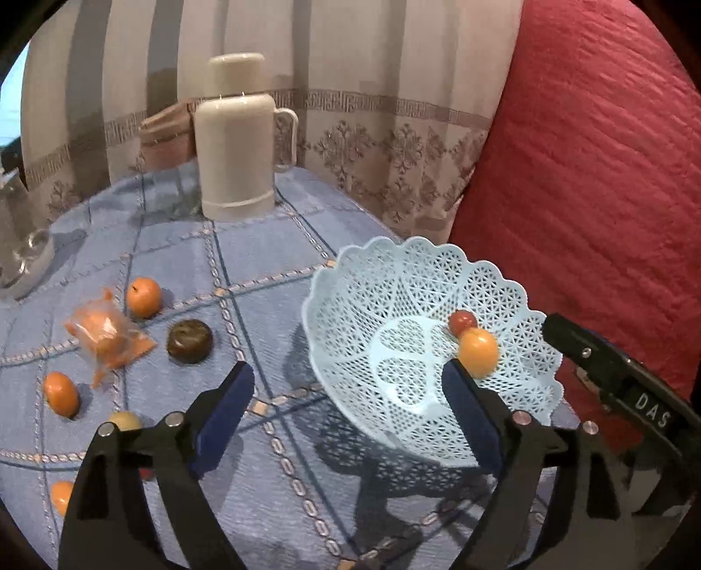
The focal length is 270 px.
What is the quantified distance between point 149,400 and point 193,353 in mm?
59

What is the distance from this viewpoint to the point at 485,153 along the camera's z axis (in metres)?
0.870

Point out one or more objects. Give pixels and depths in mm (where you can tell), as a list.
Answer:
- white thermos [235, 157]: 310 mm
- dark brown fruit [189, 341]: 189 mm
- orange fruit [479, 351]: 192 mm
- light blue lattice basket [350, 280]: 237 mm
- glass dish [25, 259]
- small red fruit [462, 323]: 232 mm

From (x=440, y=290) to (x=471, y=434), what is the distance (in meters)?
0.205

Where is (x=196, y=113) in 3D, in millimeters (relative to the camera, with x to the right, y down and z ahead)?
(-204, -237, 266)

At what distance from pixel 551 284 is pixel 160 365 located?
1.016 metres

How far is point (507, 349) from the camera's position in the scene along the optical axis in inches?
8.64

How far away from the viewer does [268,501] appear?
12.7cm

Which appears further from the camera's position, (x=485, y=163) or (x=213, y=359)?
(x=485, y=163)

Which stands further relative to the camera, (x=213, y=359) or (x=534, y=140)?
(x=534, y=140)

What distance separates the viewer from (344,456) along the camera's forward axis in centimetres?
15.8

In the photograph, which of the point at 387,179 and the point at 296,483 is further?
the point at 387,179

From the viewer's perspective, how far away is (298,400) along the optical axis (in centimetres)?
18.6

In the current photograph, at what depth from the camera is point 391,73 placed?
527 mm

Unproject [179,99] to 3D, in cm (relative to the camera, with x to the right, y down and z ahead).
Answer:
(-31.6, -35.7, 34.0)

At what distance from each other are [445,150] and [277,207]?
2.119ft

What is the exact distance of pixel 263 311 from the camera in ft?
0.804

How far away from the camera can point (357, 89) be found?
1.559 ft
